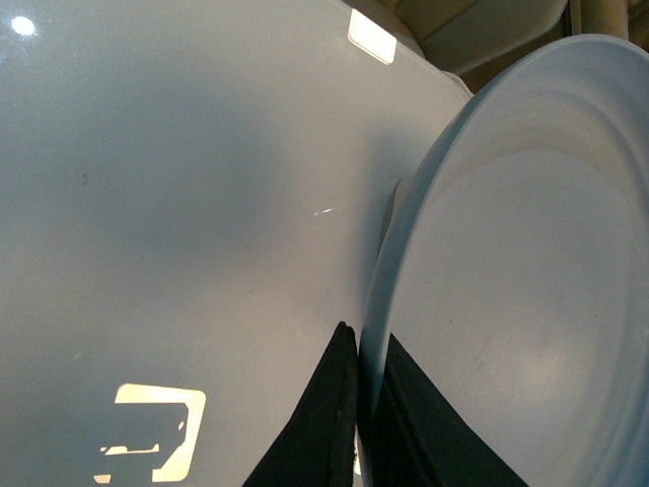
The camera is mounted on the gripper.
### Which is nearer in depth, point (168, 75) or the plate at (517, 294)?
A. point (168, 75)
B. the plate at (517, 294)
B

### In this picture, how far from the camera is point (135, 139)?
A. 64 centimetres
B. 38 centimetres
B

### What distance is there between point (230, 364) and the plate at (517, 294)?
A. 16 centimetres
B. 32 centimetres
B

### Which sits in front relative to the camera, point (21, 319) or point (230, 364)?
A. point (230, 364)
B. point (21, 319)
B

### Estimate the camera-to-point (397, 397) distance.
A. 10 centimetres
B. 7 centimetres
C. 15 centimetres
B

